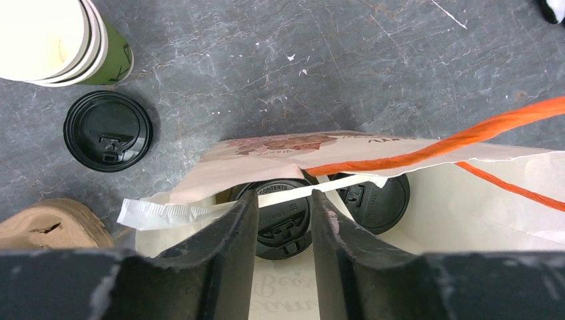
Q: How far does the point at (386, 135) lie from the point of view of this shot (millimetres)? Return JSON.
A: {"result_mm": 408}
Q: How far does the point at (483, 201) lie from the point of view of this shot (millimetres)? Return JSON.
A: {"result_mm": 204}
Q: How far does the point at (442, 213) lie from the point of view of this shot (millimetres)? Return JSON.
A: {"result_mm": 248}
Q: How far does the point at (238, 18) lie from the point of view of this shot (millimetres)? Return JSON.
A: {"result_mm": 358}
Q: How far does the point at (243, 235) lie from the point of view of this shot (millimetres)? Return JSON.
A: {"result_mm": 103}
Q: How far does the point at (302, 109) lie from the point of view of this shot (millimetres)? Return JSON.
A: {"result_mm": 387}
